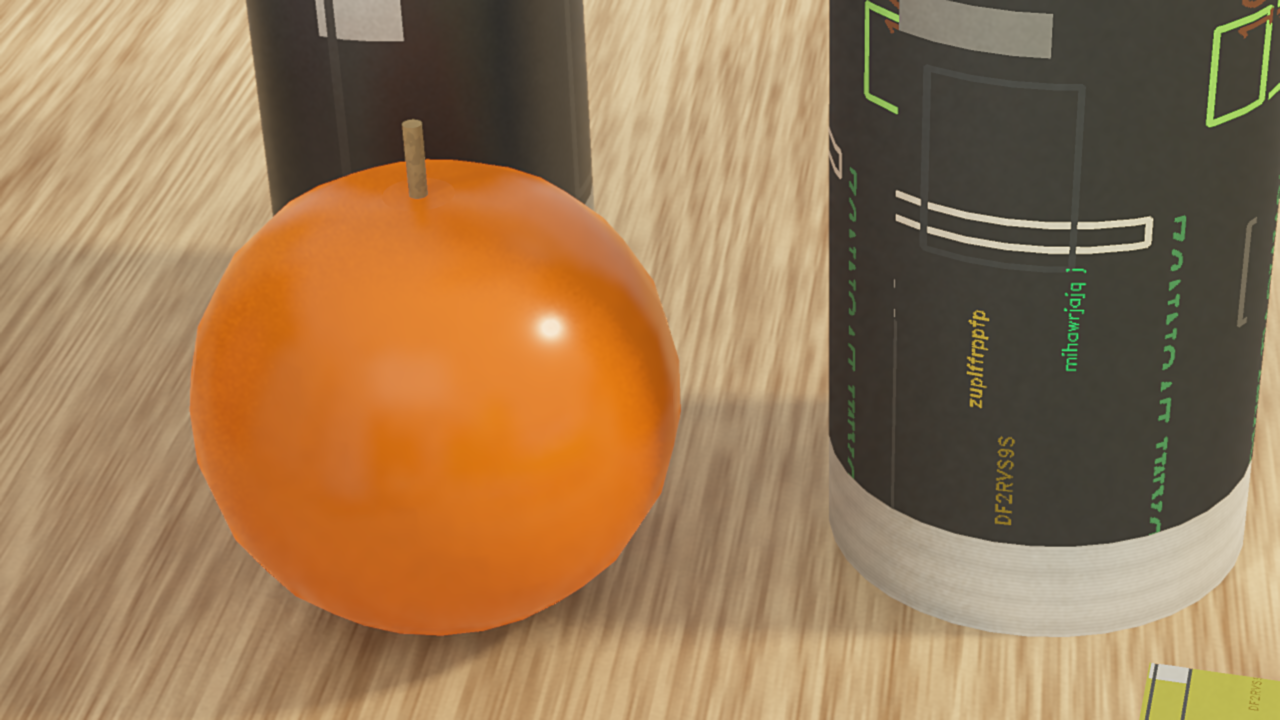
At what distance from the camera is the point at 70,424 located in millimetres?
398

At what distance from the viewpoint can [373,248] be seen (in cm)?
31.9

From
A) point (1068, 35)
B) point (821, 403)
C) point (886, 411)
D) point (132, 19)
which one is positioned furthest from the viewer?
point (132, 19)

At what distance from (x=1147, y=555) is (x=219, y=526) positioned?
135 mm

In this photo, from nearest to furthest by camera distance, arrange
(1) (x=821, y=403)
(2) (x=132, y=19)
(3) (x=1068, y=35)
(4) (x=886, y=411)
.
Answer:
(3) (x=1068, y=35) → (4) (x=886, y=411) → (1) (x=821, y=403) → (2) (x=132, y=19)

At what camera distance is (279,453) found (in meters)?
0.316

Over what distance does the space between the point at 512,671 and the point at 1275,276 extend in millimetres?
161

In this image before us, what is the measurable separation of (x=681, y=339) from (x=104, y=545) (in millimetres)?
101

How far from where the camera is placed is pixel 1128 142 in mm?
304

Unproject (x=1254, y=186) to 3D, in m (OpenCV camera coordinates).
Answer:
(0.078, -0.022, 0.318)

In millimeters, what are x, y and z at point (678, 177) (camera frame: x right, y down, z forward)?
(7, -34, 465)

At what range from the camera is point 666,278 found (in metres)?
0.432

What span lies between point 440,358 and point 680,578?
0.063 meters

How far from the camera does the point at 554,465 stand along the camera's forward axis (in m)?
0.316

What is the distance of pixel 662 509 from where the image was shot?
14.64 inches

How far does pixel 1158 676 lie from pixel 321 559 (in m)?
0.107

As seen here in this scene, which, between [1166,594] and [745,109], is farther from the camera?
[745,109]

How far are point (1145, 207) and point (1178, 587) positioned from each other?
6.2 centimetres

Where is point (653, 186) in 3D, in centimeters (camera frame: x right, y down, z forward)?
(0.2, -3.2, 46.2)

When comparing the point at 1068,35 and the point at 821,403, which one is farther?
the point at 821,403

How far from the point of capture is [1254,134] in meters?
0.313

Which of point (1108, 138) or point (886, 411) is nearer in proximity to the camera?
point (1108, 138)

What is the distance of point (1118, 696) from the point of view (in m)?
0.330
